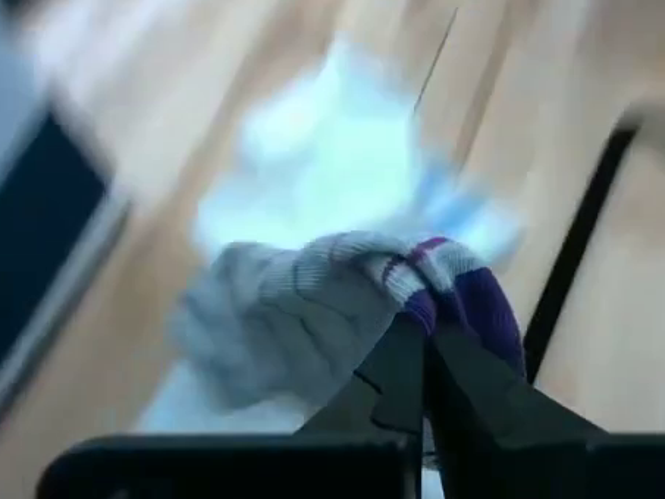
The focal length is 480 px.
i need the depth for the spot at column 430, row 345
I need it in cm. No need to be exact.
About 9 cm
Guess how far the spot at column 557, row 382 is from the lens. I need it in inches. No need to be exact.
About 9 in
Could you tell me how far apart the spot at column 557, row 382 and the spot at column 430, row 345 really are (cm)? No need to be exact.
About 17 cm
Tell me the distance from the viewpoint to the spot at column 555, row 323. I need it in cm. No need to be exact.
About 23 cm
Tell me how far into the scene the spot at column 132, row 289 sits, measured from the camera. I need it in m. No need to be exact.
About 0.29 m
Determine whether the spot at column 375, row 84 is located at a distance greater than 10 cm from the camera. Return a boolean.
True
